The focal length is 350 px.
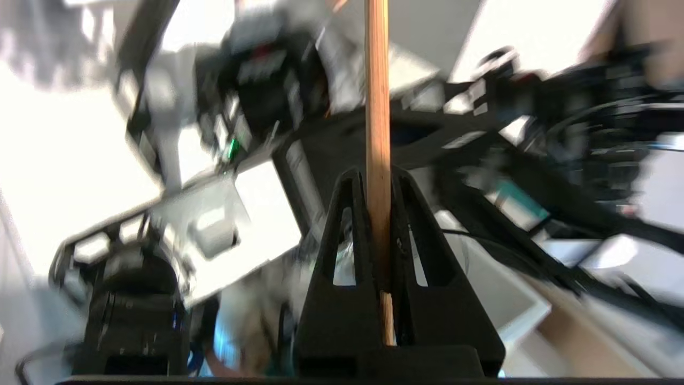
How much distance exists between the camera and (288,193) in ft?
1.569

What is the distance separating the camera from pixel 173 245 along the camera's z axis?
1.427 ft

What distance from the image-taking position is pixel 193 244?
0.446m

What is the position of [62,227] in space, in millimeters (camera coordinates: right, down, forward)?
(-740, 79, 912)

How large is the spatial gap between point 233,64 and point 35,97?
0.441 metres

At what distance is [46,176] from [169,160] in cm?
38.1

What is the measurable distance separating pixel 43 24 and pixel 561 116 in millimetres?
961

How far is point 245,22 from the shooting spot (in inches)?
26.09

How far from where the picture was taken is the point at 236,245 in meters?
0.470

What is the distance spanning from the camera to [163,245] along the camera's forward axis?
428mm

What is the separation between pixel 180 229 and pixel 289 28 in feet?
1.598

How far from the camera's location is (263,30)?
2.260 ft

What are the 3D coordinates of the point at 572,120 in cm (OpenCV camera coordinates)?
(34.1, -11.3, 50.2)

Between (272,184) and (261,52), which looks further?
(261,52)

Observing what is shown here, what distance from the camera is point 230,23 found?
65.2 centimetres

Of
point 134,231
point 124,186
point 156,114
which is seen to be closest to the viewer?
point 134,231

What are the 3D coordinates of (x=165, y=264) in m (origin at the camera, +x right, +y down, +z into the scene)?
(-0.203, 0.078, 0.399)

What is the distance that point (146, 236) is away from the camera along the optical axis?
0.417m

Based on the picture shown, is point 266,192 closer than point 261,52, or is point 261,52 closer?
point 266,192

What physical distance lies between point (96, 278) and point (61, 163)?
2.089ft

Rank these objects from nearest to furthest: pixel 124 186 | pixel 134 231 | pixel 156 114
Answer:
1. pixel 134 231
2. pixel 156 114
3. pixel 124 186

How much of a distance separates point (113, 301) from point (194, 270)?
132mm

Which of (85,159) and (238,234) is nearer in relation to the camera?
(238,234)
